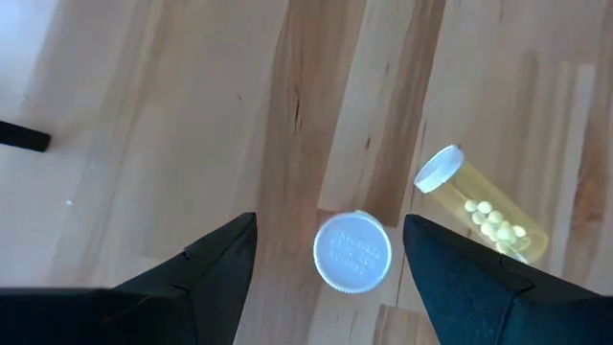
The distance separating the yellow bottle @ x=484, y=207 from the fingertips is 110 mm.
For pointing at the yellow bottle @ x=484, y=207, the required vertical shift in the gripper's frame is down.
